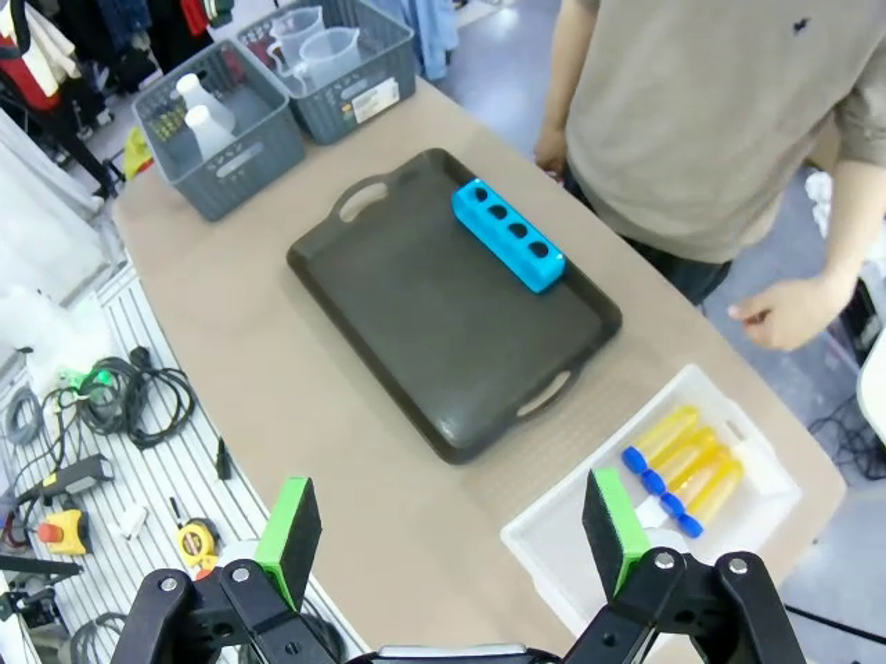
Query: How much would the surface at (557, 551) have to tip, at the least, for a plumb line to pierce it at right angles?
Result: 1 deg
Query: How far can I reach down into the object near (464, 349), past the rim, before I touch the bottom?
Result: 23mm
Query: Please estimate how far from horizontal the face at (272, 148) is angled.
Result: 86 deg
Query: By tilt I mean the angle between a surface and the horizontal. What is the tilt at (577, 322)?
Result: 0 deg
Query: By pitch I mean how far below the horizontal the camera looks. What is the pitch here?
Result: 68 deg
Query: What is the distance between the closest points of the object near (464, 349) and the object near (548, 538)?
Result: 76mm
